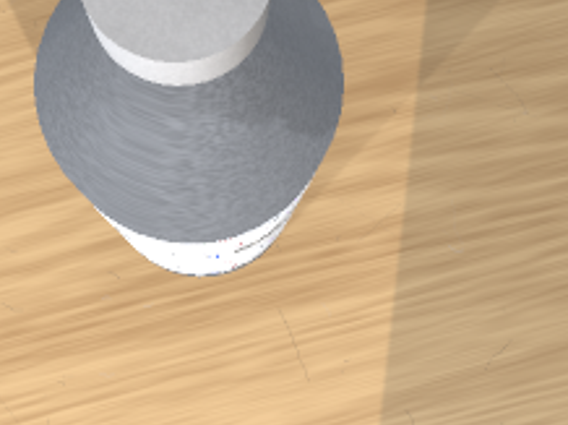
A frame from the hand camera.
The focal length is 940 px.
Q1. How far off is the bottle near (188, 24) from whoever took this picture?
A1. 5.5 inches

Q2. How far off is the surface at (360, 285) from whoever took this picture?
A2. 13.7 inches

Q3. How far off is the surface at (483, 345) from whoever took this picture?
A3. 13.7 inches

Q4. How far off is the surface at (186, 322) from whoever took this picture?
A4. 13.5 inches

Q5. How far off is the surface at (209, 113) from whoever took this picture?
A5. 6.6 inches

